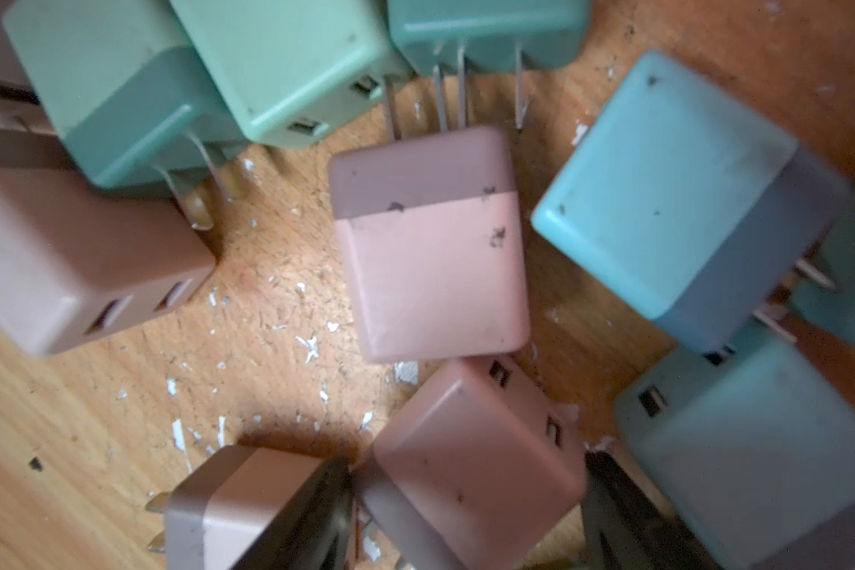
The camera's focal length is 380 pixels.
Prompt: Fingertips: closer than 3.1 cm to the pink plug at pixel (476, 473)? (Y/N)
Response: Y

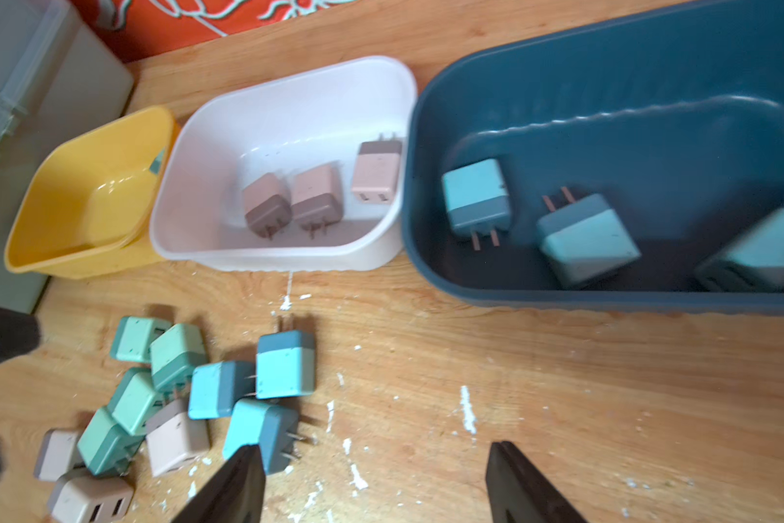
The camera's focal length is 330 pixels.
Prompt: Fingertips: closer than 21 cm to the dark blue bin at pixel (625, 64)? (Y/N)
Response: N

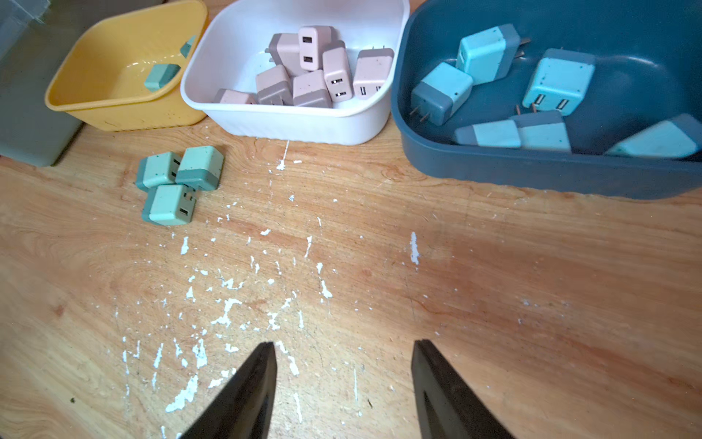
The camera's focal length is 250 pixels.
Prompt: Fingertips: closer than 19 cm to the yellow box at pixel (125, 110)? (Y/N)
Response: N

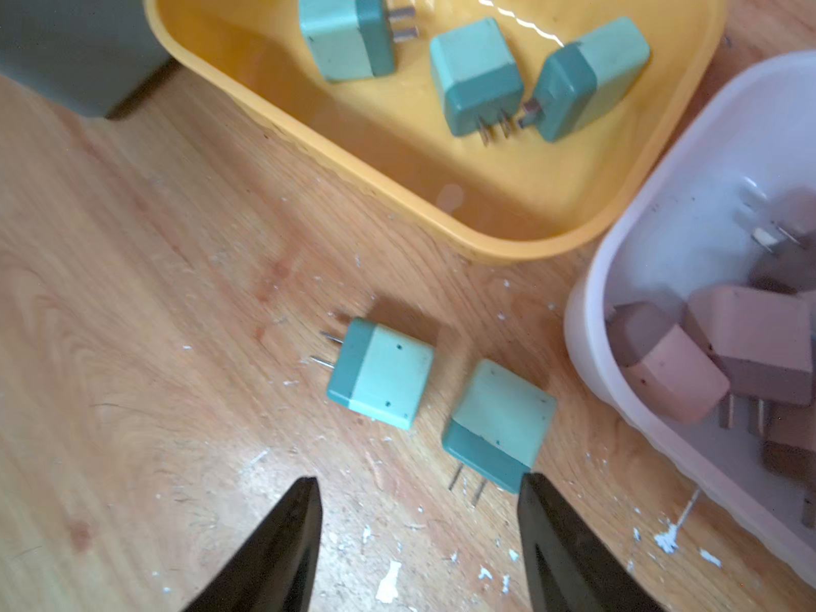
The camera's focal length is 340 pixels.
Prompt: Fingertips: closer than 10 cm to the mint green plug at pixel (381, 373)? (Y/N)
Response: Y

